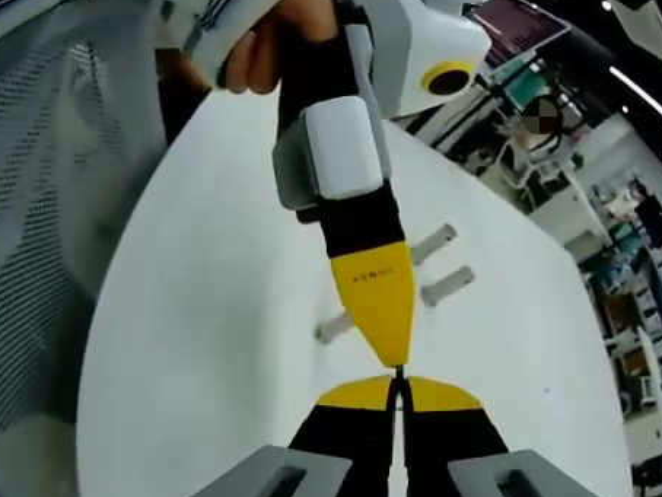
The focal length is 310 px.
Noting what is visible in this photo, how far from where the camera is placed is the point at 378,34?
0.100 m

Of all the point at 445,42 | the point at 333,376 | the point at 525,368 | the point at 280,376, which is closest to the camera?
the point at 445,42

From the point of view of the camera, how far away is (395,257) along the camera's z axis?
0.314ft

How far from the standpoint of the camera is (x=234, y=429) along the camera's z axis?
0.180 meters

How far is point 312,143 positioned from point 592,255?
414.2 cm

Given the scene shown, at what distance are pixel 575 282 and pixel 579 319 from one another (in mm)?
191

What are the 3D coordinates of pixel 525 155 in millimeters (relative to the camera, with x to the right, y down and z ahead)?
(1361, -678, 1816)

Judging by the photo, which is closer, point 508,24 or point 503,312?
point 503,312

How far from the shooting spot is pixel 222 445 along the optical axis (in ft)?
0.556

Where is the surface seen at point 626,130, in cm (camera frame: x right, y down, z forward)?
(514.6, -218.3, 331.8)

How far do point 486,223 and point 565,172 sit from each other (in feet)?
10.706

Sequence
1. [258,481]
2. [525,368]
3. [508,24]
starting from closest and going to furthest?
[258,481] < [525,368] < [508,24]

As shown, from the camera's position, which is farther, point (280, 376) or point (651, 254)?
point (651, 254)

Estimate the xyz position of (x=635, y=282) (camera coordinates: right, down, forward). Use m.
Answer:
(4.553, 0.565, 2.984)

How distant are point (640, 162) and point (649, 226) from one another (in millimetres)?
2413

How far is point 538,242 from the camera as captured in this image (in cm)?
69.4

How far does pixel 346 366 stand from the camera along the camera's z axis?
0.251 m

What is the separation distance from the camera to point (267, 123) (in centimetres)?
36.2

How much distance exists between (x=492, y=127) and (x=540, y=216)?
5.125 ft

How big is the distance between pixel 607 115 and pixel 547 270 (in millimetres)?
5859

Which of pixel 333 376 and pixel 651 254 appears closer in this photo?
pixel 333 376

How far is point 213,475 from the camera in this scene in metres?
0.153

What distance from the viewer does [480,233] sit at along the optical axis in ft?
1.676
